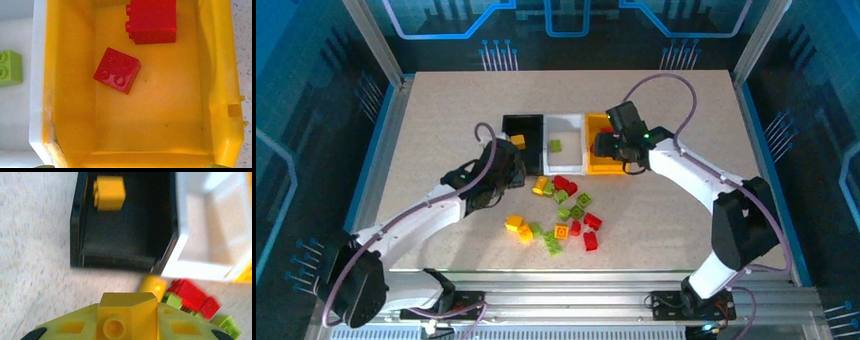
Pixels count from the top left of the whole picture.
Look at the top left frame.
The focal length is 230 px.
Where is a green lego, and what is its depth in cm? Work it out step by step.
Location: (2, 67)
Endpoints: (1, 50), (3, 86)
Apparent size = √((3 − 1)² + (86 − 50)²) = 36 px
Actual size ≈ 3.5 cm
Distance from the camera = focal length × actual size / apparent size = 230 × 3.5 / 36 = 22.4 cm
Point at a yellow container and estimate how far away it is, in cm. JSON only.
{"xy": [142, 157], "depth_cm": 17.6}
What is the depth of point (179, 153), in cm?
18.5
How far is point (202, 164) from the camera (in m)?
0.159
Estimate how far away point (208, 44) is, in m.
0.165
